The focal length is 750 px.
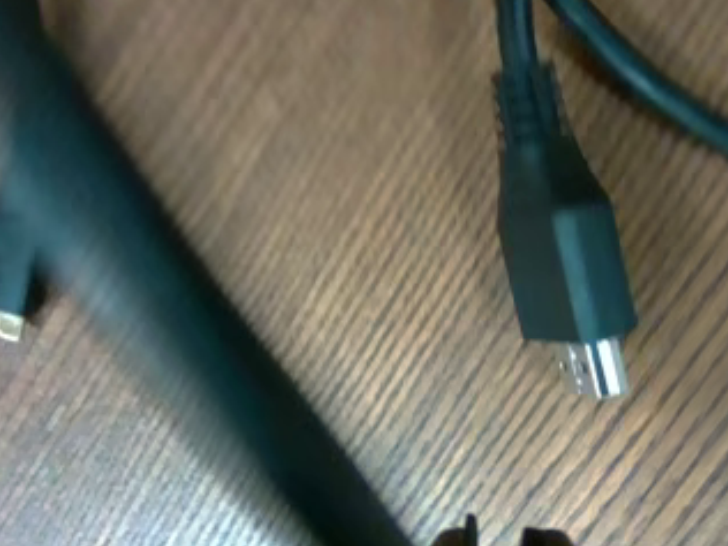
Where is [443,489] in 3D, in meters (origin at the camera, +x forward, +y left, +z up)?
(0.134, -0.015, -0.039)

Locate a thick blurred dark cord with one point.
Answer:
(171, 273)

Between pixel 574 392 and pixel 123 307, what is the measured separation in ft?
0.29

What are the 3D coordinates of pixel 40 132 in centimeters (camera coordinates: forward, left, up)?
(16.3, 6.3, 2.8)

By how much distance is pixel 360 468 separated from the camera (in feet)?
0.46

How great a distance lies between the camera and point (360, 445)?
0.458ft

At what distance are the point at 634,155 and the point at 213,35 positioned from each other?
0.08m

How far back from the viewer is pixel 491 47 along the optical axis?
127 millimetres

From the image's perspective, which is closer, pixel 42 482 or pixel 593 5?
pixel 593 5

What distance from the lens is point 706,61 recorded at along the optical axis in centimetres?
11.3

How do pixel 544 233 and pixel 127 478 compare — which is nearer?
pixel 544 233

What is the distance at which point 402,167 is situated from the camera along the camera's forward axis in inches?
5.29

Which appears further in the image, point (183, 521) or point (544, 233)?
point (183, 521)

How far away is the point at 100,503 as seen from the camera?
0.16 meters

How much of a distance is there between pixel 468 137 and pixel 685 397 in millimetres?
58

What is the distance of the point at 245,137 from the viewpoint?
0.15m

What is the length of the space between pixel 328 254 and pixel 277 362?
23 millimetres

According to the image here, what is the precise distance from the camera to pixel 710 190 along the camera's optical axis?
0.11 m
